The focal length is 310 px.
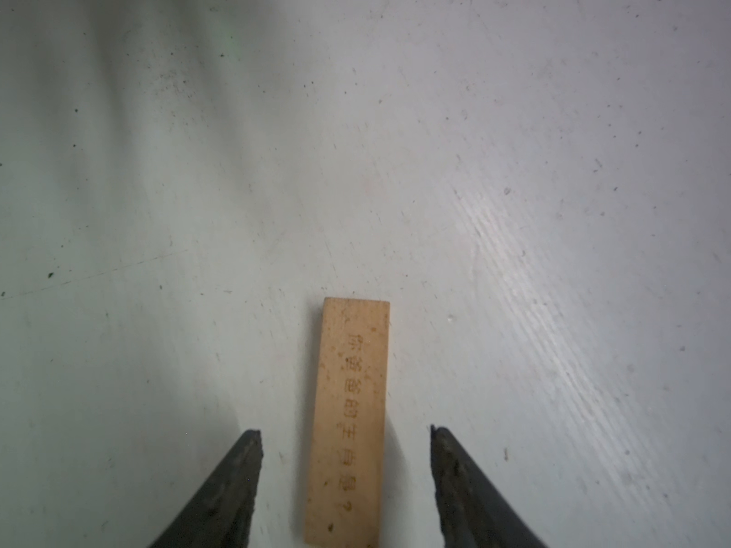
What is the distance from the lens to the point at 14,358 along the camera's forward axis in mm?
125

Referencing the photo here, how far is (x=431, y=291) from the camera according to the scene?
124 mm

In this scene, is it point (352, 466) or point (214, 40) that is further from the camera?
point (214, 40)

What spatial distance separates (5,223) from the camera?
0.457 ft

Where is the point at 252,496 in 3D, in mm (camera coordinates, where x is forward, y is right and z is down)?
(86, -32, 59)

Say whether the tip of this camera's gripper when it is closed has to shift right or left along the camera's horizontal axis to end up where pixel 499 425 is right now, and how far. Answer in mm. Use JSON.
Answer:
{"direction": "right", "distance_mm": 52}

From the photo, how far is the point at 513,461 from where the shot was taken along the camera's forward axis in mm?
110

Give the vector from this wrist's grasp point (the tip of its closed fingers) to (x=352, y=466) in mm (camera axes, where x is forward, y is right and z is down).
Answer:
(5, 1, 9)

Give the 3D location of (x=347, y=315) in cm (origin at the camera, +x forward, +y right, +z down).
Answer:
(11.1, -0.7, 1.4)

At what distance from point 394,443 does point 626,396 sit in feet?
0.273

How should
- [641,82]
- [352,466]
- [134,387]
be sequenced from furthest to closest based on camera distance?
[641,82], [134,387], [352,466]

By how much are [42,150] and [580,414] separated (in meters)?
0.265

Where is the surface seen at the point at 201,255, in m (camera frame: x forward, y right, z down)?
(0.131, -0.073, -0.008)

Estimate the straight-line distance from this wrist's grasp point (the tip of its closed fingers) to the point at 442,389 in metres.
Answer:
0.040

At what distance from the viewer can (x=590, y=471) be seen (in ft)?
0.357

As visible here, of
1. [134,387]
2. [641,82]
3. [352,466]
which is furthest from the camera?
[641,82]

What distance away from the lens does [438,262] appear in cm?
12.6

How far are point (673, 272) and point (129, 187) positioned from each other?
0.233 m

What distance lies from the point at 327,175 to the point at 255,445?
0.102 metres

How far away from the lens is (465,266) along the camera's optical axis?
0.125m

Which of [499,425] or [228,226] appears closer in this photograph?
[499,425]

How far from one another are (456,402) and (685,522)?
3.04 inches

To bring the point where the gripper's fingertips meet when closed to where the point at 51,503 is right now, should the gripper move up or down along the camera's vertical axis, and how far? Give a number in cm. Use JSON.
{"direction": "down", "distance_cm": 3.4}

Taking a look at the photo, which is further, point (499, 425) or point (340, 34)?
point (340, 34)

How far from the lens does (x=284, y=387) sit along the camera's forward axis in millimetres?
119

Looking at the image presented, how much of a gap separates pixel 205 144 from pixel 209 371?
99mm

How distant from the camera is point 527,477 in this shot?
109mm
